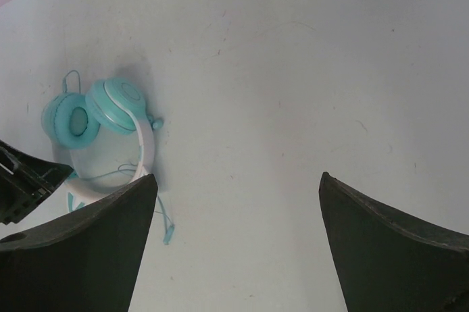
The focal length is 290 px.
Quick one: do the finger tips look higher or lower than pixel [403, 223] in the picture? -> higher
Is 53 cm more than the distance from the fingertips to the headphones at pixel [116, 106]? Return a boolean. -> true
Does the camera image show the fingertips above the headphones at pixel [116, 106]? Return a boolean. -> false
